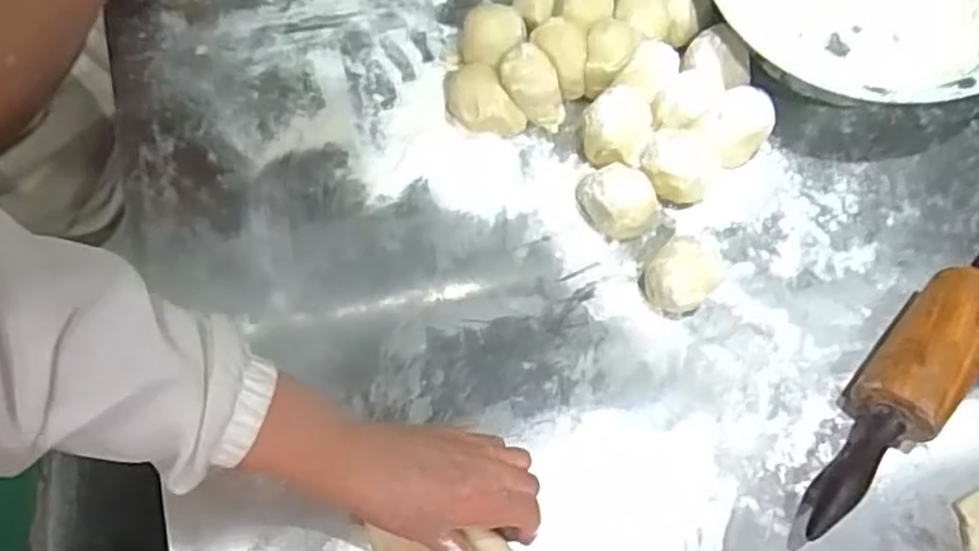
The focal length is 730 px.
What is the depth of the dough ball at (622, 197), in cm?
57.3
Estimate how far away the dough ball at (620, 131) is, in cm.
59.6
